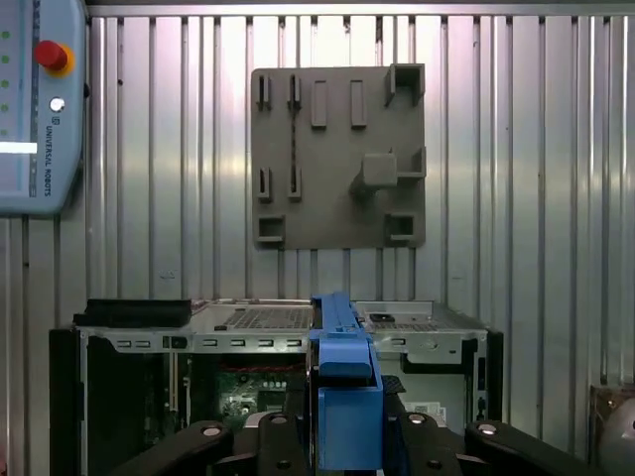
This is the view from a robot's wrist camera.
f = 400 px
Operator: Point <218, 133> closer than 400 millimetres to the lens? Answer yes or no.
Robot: No.
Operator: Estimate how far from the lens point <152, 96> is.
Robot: 485 millimetres.
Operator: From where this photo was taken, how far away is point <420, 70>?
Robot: 438 millimetres.
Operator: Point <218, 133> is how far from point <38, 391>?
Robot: 394 millimetres.
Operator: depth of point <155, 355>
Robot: 463 millimetres.
